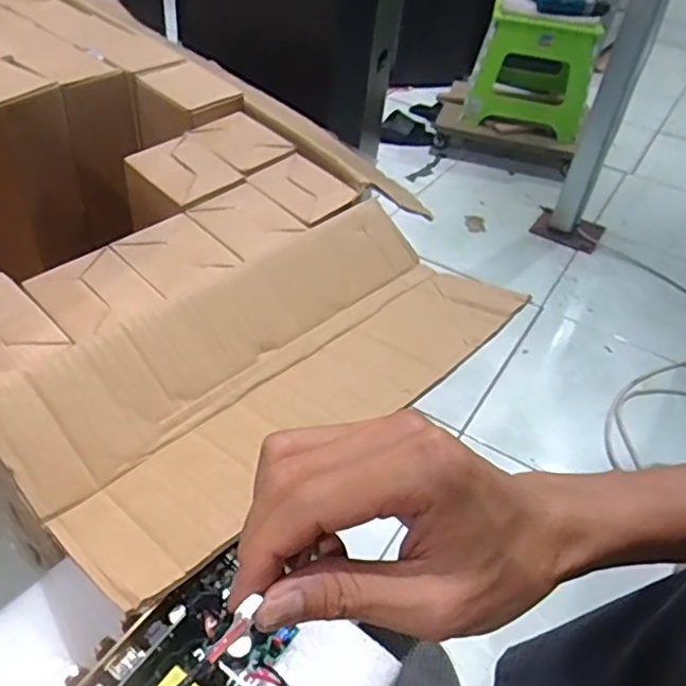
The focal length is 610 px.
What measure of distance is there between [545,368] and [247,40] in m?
0.756

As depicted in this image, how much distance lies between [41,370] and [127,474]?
0.089 meters

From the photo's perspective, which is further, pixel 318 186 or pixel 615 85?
pixel 615 85

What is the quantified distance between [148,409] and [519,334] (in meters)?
0.805

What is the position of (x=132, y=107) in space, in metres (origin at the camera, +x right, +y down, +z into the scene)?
(-0.233, -0.259, 0.677)

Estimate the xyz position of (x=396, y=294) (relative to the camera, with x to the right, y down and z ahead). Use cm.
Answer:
(4.8, -4.4, 55.3)

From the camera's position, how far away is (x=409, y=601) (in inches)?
7.80

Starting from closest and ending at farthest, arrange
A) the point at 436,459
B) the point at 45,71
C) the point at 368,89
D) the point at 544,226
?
the point at 436,459 → the point at 45,71 → the point at 368,89 → the point at 544,226

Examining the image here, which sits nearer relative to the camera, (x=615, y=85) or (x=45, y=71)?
(x=45, y=71)

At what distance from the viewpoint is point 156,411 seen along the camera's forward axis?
422mm

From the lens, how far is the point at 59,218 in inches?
27.12

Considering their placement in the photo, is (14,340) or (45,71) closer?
(14,340)

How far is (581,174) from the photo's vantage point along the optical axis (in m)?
1.312

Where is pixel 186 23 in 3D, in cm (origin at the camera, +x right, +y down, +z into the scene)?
(-26.6, -54.0, 104.3)

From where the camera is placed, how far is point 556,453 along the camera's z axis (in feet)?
3.018

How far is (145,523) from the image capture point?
1.166 feet

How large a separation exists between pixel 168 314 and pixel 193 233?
10.8 cm

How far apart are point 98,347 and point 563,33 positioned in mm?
1413

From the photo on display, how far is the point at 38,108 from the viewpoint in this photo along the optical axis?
60.5 cm

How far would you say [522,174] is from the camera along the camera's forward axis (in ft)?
5.172

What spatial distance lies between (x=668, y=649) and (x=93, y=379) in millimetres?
378

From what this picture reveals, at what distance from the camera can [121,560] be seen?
332 mm

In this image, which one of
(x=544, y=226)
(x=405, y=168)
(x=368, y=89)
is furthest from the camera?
(x=405, y=168)
